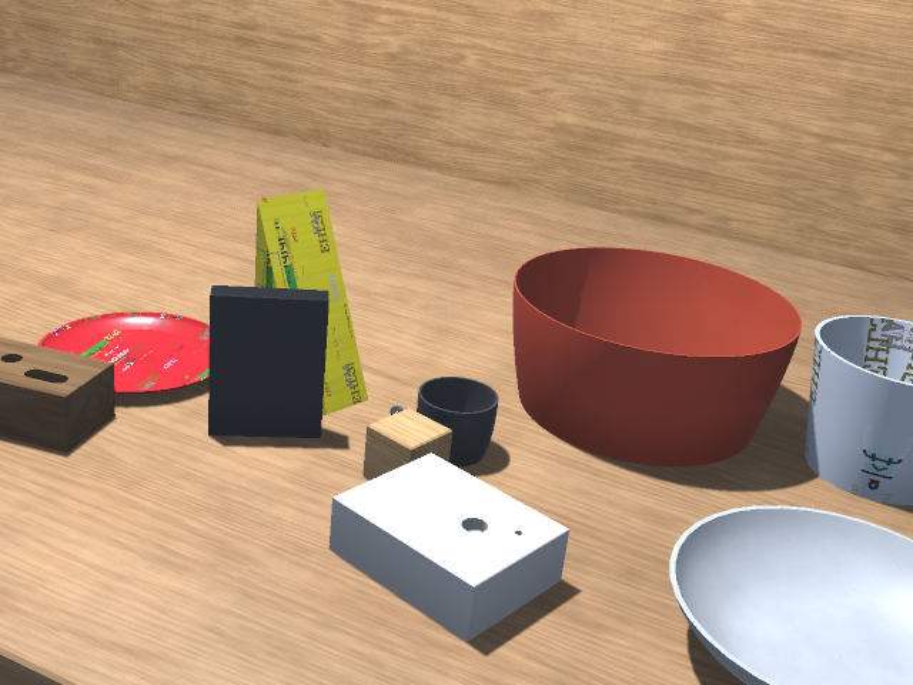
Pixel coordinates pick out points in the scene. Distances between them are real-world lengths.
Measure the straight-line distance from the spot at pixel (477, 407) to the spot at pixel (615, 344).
Approximately 105 mm.
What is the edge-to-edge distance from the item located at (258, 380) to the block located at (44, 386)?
Approximately 62 mm.
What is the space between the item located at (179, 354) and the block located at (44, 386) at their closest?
Approximately 7 mm.
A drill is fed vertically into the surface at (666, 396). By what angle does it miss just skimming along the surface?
Approximately 8 deg.
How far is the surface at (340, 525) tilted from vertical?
Approximately 0 deg.
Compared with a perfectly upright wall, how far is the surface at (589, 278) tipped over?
Approximately 7 deg.
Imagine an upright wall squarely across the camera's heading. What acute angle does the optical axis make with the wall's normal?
Approximately 24 deg.
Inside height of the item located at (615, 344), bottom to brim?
Approximately 87 mm.
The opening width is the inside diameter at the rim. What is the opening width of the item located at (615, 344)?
Approximately 201 mm.
